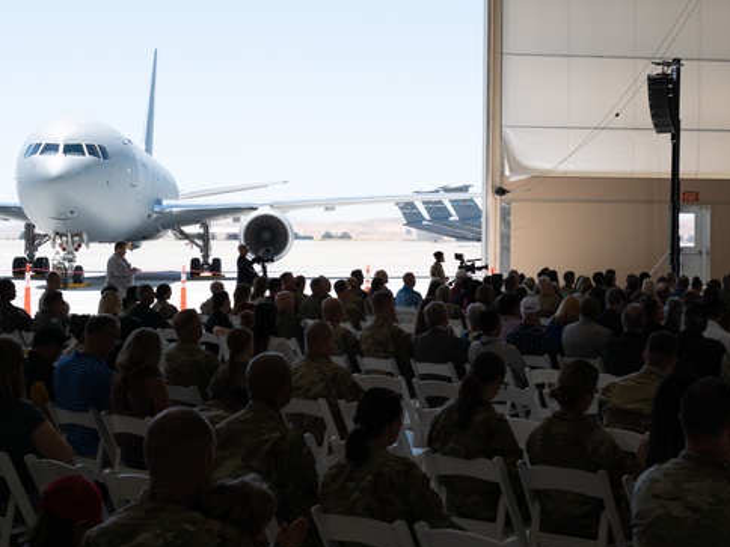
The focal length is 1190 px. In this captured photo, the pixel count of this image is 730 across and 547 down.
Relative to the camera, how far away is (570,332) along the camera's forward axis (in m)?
8.27

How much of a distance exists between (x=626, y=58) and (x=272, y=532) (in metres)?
18.8

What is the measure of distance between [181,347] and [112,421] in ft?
5.65

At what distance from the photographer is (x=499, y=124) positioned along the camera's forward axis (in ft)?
72.5

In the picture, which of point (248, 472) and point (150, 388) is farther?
point (150, 388)

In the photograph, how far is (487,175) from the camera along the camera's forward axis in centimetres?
2253

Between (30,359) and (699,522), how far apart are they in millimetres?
4345

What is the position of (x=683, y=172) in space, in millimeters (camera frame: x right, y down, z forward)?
(6101, -1932, 22507)

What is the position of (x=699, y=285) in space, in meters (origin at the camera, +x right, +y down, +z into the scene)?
(3.57, 0.13, 12.58)

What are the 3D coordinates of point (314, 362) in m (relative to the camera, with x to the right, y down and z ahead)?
(-0.27, 0.47, 6.38)

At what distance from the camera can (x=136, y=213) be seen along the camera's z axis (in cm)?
2390

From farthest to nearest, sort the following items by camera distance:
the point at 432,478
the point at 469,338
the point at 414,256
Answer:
the point at 414,256, the point at 469,338, the point at 432,478

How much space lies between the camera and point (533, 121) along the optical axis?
2197 centimetres

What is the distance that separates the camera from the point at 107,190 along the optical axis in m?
22.5

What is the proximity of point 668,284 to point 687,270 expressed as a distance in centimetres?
1245

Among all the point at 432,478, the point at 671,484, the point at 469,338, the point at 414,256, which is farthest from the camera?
the point at 414,256

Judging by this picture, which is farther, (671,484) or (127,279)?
(127,279)

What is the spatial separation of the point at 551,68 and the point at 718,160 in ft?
12.4

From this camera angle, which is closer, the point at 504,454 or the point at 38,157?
the point at 504,454

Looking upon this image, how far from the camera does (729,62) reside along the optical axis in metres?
22.2

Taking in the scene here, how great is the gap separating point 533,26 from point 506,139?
2.13m

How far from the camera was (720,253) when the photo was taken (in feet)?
77.8

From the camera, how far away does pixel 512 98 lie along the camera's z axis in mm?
21920
